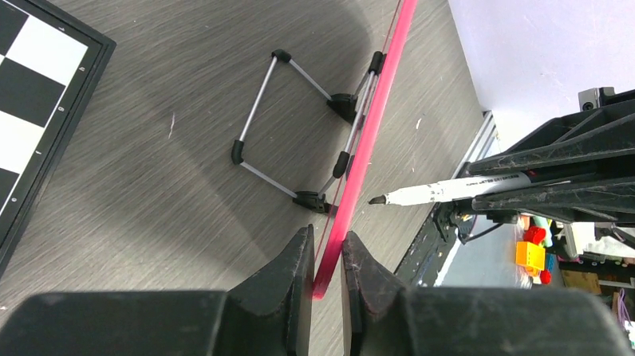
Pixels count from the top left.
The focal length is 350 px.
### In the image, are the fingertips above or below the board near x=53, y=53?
The fingertips appear below the board near x=53, y=53 in the image.

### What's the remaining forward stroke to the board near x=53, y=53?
Around 15.4 cm forward.

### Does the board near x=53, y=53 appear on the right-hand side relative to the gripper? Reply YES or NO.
NO

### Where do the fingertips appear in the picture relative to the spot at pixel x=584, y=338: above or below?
The fingertips appear above the spot at pixel x=584, y=338 in the picture.

